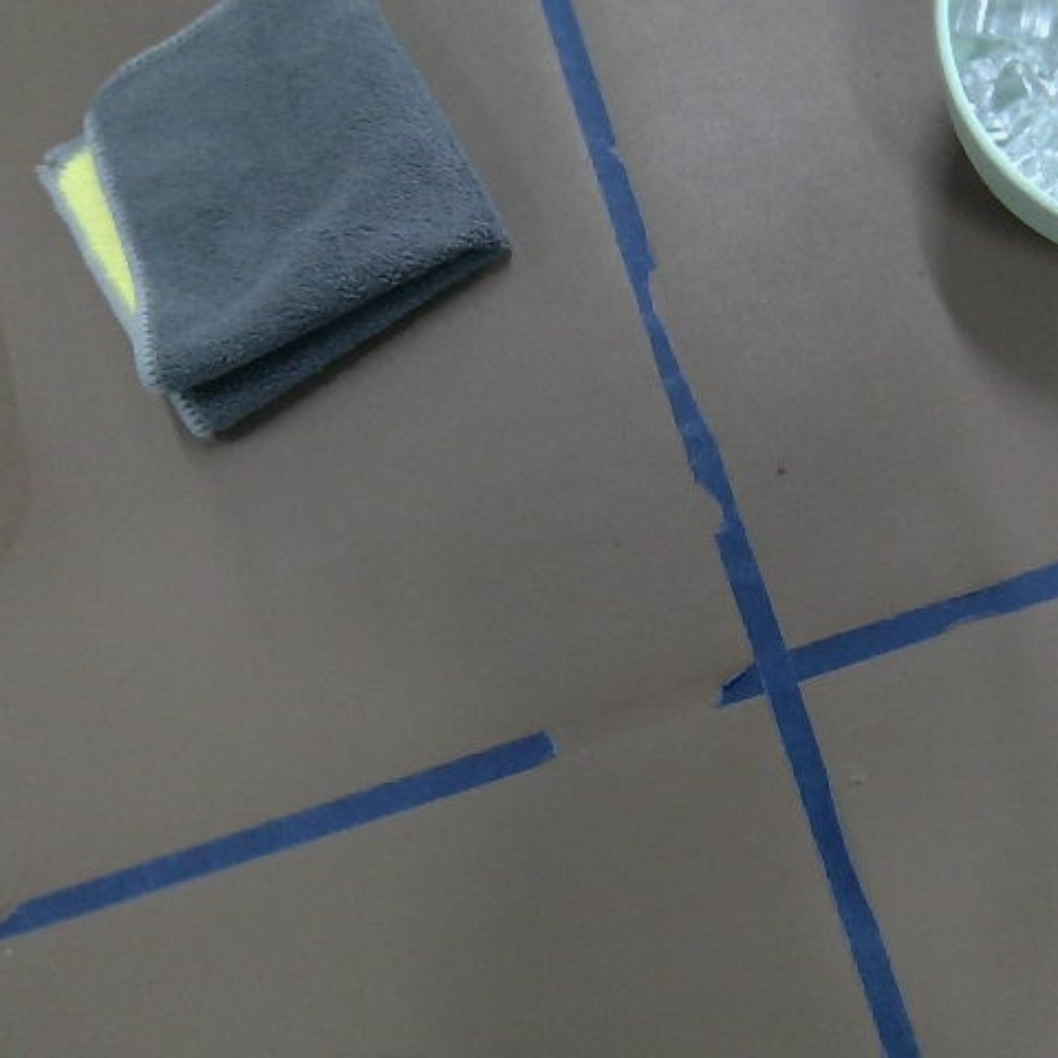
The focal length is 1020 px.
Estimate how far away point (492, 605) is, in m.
0.320
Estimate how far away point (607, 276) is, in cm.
32.8
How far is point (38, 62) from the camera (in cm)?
36.7
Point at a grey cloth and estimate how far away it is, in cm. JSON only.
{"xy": [289, 208], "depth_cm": 33.0}
